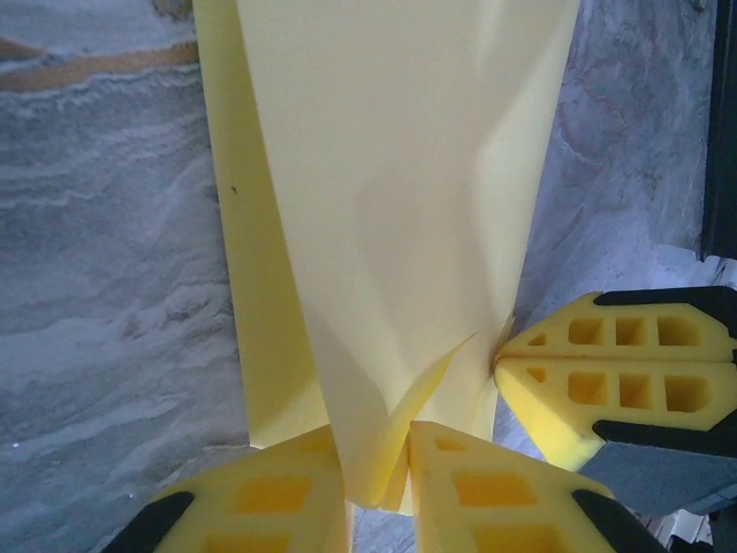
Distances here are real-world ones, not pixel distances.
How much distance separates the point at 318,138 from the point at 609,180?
15.2 cm

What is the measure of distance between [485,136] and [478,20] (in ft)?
0.081

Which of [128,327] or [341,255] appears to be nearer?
[128,327]

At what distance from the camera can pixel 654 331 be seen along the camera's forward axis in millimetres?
131

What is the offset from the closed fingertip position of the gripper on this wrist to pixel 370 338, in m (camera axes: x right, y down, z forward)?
(-0.002, -0.022, 0.000)

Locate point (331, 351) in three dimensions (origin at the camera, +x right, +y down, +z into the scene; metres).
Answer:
(-0.008, 0.014, 0.083)

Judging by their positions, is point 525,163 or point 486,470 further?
point 525,163

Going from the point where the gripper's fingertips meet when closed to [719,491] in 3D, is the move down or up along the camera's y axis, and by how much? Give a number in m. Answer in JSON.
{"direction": "down", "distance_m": 0.022}

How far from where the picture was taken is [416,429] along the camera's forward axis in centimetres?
8.4

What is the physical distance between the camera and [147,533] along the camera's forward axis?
55mm

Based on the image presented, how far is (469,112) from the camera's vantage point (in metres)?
0.099

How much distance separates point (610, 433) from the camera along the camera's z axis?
0.116 m

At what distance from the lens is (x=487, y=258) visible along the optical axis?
12.5 cm

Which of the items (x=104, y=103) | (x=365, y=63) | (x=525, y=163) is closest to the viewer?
(x=104, y=103)

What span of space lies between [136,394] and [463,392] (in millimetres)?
95

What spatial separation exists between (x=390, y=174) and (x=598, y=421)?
0.286ft

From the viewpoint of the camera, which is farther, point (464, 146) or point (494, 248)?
point (494, 248)

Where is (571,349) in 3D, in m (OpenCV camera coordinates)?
(0.060, 0.022, 0.137)

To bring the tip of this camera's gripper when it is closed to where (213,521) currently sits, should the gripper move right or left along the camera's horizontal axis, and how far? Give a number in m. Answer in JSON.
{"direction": "left", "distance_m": 0.022}

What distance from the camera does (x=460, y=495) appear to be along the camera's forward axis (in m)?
0.064

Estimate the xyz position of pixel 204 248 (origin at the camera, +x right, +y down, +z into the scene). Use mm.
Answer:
(-25, -4, 67)

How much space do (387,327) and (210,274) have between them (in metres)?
0.042

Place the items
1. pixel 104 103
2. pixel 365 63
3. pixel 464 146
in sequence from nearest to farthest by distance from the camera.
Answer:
pixel 104 103 < pixel 365 63 < pixel 464 146

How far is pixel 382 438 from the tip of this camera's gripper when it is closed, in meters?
0.003

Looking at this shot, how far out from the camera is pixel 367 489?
3.27 inches

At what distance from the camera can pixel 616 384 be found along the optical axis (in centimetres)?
12.5

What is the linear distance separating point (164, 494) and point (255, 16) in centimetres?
6.7
